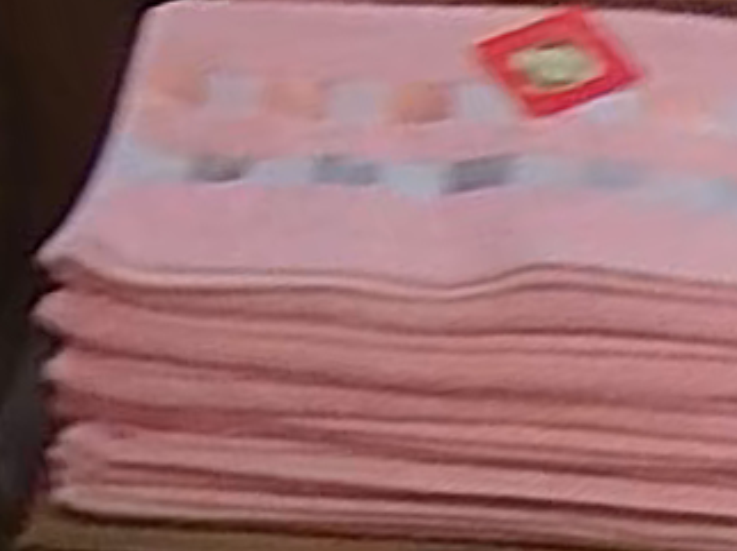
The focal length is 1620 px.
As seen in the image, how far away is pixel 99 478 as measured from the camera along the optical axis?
23.15 inches

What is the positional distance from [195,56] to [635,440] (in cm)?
24.4

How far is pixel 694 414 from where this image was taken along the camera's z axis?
0.543 meters

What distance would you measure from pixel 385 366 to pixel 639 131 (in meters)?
0.138

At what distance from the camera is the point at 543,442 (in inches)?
21.92

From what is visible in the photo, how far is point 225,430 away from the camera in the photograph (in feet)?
1.900

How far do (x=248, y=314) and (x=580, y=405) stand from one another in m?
0.117

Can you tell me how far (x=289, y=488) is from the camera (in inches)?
22.89

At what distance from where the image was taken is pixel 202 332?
0.565 metres

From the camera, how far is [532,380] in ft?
1.799

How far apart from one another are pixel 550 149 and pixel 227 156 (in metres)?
0.122

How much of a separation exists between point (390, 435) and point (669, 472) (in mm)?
95

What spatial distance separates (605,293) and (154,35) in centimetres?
24.2

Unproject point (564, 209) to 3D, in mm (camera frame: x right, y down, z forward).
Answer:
(68, -23, 563)

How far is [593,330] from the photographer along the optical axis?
53.8 cm

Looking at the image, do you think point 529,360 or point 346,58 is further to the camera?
point 346,58

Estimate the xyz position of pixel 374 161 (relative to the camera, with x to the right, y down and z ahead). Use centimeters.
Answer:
(0.2, -4.3, 61.0)

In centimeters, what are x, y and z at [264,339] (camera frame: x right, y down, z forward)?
(-3.6, 2.2, 56.1)

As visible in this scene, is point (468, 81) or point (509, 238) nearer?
point (509, 238)

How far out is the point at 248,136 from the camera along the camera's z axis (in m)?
0.632
